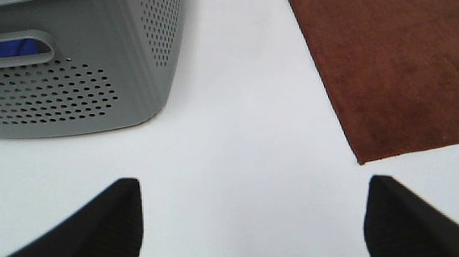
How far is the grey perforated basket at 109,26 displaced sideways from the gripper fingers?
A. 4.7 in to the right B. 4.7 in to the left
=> B
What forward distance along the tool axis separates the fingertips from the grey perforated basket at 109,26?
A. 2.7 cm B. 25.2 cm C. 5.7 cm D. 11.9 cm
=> B
